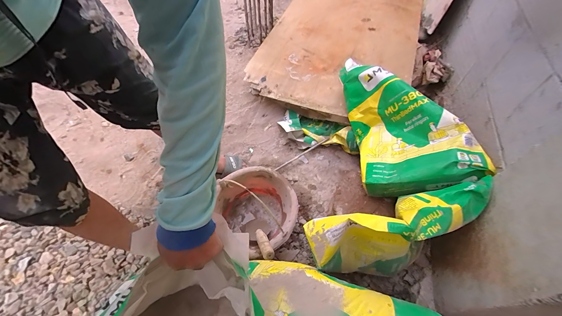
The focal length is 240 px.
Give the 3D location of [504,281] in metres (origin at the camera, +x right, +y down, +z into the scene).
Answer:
(0.528, 0.293, 0.578)

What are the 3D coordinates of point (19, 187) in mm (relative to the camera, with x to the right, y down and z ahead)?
(-453, 51, 424)

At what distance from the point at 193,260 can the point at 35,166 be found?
1.177ft

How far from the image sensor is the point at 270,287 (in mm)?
564

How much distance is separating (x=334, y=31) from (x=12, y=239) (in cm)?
169.0

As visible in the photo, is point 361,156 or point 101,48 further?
point 361,156

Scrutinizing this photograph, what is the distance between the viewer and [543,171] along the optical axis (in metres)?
0.566

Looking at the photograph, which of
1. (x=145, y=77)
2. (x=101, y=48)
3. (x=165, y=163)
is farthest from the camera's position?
(x=145, y=77)

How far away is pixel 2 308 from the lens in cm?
68.0

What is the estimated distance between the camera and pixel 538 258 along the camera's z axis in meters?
0.531

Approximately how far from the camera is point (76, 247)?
2.621 feet

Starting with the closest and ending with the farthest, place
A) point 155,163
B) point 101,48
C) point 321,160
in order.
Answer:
point 101,48, point 155,163, point 321,160

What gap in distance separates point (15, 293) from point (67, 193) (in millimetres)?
492

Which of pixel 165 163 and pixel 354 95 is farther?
pixel 354 95

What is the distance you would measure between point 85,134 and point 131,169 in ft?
0.861

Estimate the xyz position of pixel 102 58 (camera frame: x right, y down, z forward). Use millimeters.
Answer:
(-336, -189, 462)

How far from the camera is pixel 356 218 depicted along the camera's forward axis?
607 mm

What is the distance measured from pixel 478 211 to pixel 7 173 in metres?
1.026

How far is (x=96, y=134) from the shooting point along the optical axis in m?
1.028

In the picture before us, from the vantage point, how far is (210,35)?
0.765 ft

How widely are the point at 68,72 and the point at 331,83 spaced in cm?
99.0

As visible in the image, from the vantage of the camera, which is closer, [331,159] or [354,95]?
[354,95]

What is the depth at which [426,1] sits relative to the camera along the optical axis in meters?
1.765
